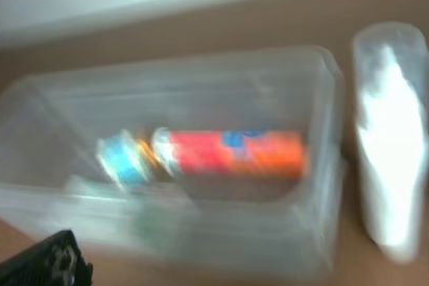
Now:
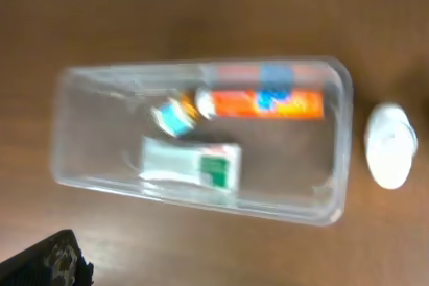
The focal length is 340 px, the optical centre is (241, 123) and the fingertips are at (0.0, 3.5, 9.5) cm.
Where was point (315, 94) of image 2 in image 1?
[295, 135]
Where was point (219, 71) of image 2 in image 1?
[187, 94]
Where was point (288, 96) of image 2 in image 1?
[264, 135]
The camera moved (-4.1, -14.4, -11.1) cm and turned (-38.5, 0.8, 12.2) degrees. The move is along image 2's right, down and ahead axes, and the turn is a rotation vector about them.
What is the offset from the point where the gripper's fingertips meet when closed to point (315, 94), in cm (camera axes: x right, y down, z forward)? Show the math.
In image 1: (295, 135)
Lens distortion: small
With the camera's turn undone = (295, 135) rotated by (38.5, -0.8, -12.2) degrees = (275, -142)
Parallax in y = -142 - 94 = -236 px
Pixels from centre = -142 - 123 = -265 px
Depth = (focal length * move down - pixels from centre * move ahead) / parallax = (340 * (-14.4) - (-265) * (-11.1)) / (-236) = (-4896 - 2941.5) / (-236) = -7837.5 / (-236) = 33.2 cm
Right of the camera = (x - centre x) * depth / focal length = (315 - 241) * 33.2 / 340 = 7.2 cm
Down from the camera = (y - centre y) * depth / focal length = (94 - 123) * 33.2 / 340 = -2.8 cm
Offset = (right, down, depth) - fingertips = (7.2, -2.8, 33.2) - (0.0, 3.5, 9.5) = (7.2, -6.3, 23.7) cm
Between the fingers? no
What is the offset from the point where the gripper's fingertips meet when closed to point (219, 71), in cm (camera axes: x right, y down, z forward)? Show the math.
In image 1: (187, 94)
Lens distortion: small
With the camera's turn undone = (187, 94) rotated by (38.5, -0.8, -12.2) degrees = (125, -176)
Parallax in y = -176 - 71 = -247 px
Pixels from centre = -176 - 123 = -299 px
Depth = (focal length * move down - pixels from centre * move ahead) / parallax = (340 * (-14.4) - (-299) * (-11.1)) / (-247) = (-4896 - 3318.9) / (-247) = -8214.9 / (-247) = 33.3 cm
Right of the camera = (x - centre x) * depth / focal length = (219 - 241) * 33.3 / 340 = -2.2 cm
Down from the camera = (y - centre y) * depth / focal length = (71 - 123) * 33.3 / 340 = -5.1 cm
Offset = (right, down, depth) - fingertips = (-2.2, -5.1, 33.3) - (0.0, 3.5, 9.5) = (-2.2, -8.6, 23.8) cm
Between the fingers? no
